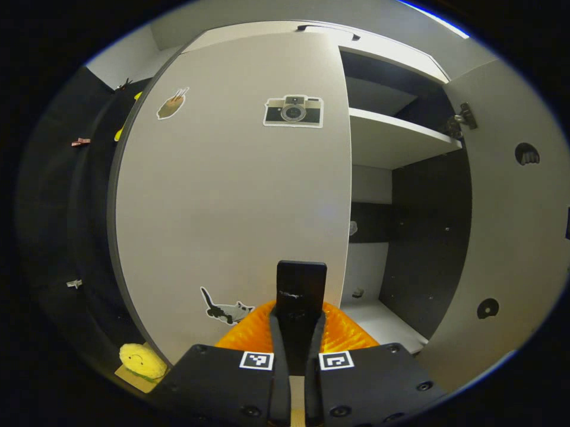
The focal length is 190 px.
<question>Which is farther from the spot the photo was taken from, the point at x=332, y=333 or the point at x=200, y=171?</question>
<answer>The point at x=200, y=171.</answer>
<question>the camera and the point at x=272, y=82 more than 300 millimetres apart?</question>
<answer>No.</answer>
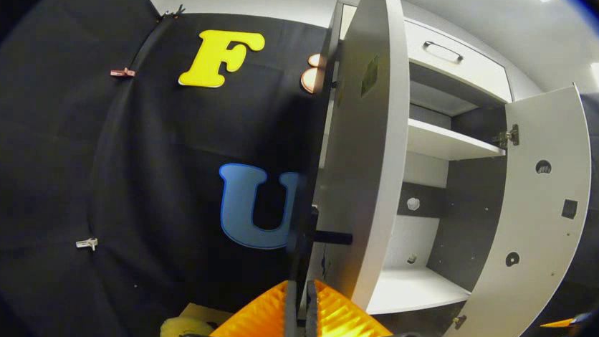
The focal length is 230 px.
<question>Which is farther from the spot the photo was taken from, the point at x=194, y=176 or the point at x=349, y=13?</question>
<answer>The point at x=194, y=176.</answer>
<question>the camera and the point at x=271, y=97 more than 1000 millimetres apart?</question>
<answer>No.</answer>
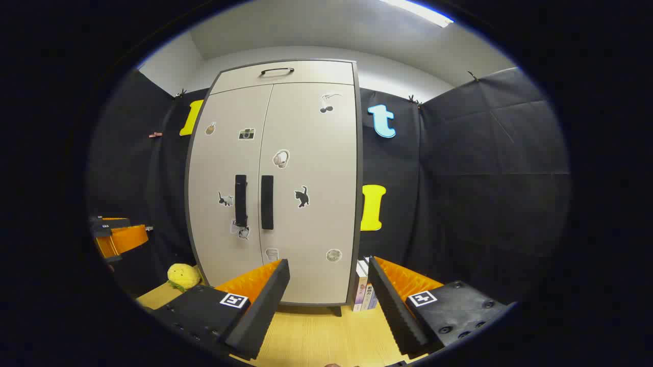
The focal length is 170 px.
<question>the camera and the point at x=209, y=247 more than 200 millimetres apart?</question>
<answer>Yes.</answer>
